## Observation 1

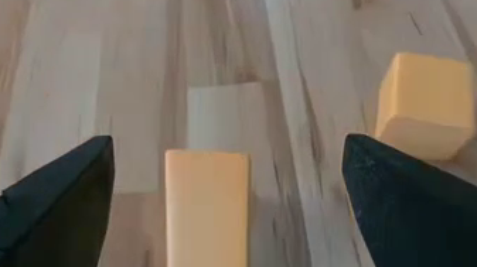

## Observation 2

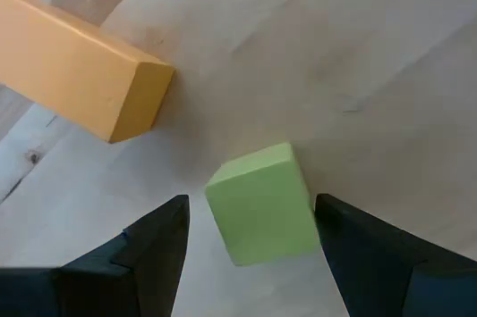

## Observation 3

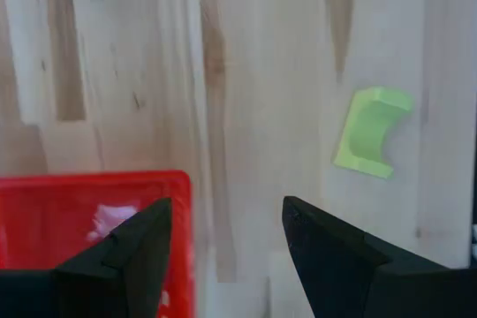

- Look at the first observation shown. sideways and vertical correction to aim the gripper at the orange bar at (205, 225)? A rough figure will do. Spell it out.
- left: one centimetre; down: four centimetres
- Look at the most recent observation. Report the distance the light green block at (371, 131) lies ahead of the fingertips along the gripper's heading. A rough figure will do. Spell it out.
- thirteen centimetres
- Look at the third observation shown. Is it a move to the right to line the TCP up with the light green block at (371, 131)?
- yep
